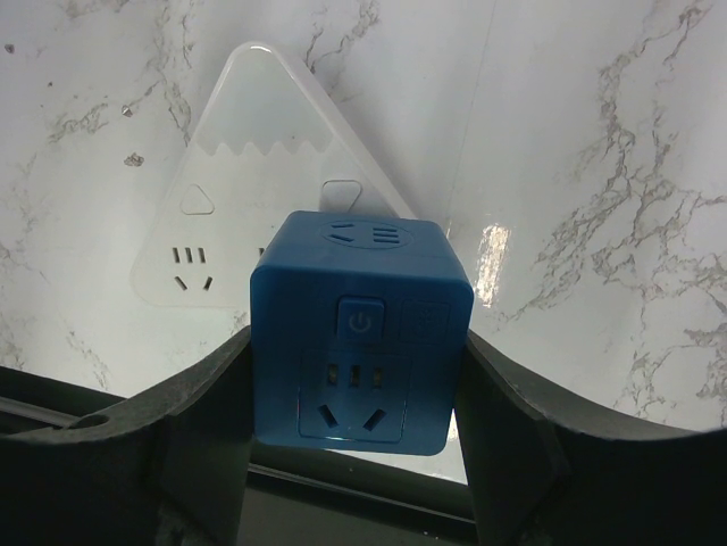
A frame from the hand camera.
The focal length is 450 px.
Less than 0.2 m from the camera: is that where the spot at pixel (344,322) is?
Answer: yes
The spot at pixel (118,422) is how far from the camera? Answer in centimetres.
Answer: 7.3 cm
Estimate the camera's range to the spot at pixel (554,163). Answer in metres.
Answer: 0.211 m
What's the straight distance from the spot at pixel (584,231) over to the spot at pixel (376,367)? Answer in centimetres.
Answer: 14.8 cm
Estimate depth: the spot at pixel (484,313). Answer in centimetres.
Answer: 22.9 cm
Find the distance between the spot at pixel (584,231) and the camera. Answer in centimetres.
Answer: 21.5 cm
